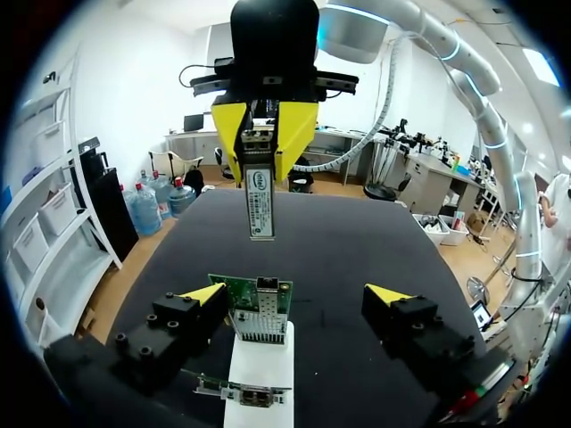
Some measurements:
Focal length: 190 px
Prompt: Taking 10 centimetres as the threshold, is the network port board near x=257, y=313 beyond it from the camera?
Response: Yes.

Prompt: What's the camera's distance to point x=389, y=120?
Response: 235.0 centimetres.

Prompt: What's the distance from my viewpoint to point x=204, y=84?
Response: 12.9 centimetres.

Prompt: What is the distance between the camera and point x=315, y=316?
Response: 25.6 centimetres.

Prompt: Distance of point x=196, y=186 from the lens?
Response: 179.5 centimetres.

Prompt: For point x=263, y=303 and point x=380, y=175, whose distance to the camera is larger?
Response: Point x=380, y=175.

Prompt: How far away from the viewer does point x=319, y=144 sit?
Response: 257.0 centimetres.

